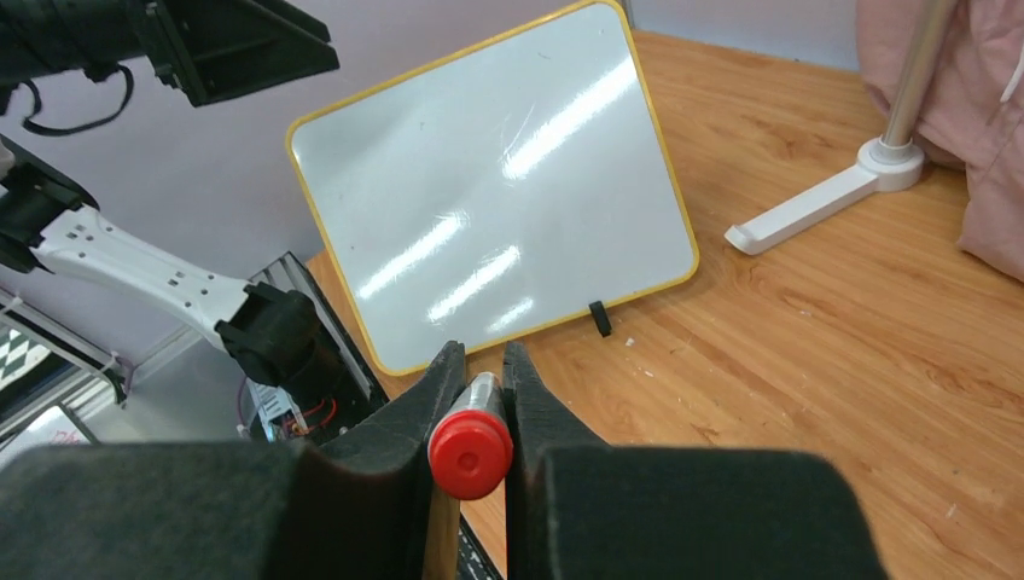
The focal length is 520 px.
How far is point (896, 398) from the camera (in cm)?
40.0
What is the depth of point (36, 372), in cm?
81.1
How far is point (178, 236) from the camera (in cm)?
73.0
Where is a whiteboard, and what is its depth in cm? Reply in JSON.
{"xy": [495, 206], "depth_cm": 50.8}
